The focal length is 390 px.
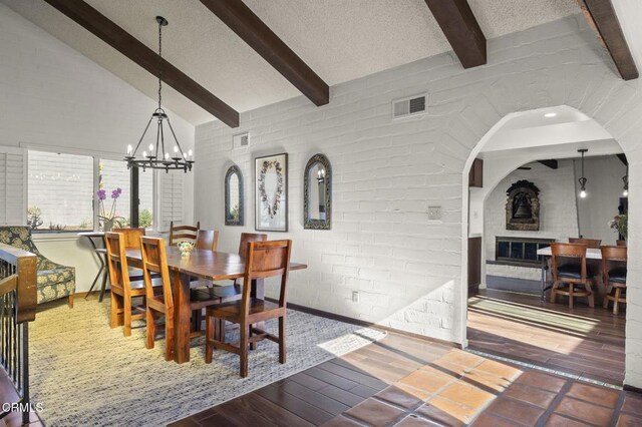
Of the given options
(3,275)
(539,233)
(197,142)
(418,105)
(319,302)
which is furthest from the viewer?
(539,233)

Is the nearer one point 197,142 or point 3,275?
point 3,275

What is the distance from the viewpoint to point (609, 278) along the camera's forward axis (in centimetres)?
494

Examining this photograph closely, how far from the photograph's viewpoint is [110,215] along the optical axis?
576 cm

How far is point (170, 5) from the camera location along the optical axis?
401 centimetres

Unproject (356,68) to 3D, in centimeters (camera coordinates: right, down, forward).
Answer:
(37, -149, 405)

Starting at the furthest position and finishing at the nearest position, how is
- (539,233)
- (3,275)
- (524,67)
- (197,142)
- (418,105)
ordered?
(539,233) > (197,142) > (418,105) > (524,67) > (3,275)

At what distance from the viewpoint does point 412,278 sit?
3730 millimetres

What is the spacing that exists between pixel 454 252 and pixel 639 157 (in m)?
1.44

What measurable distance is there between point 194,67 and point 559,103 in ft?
13.3

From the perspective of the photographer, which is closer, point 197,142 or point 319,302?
point 319,302

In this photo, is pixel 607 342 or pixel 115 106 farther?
pixel 115 106

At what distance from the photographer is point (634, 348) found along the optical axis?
264 cm

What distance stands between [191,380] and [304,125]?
3.08 m

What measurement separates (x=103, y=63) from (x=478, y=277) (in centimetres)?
644

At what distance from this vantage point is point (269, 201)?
5.28m

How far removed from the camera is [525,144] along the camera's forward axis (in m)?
5.14

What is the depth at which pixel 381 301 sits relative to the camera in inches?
156

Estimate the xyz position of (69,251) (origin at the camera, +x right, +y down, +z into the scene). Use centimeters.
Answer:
(-342, 51, 535)

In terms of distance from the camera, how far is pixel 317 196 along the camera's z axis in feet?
15.2

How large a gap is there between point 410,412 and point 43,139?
548cm

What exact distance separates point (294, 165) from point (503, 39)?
8.56ft

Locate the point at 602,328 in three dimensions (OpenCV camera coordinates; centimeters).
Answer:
(299, 122, 419)
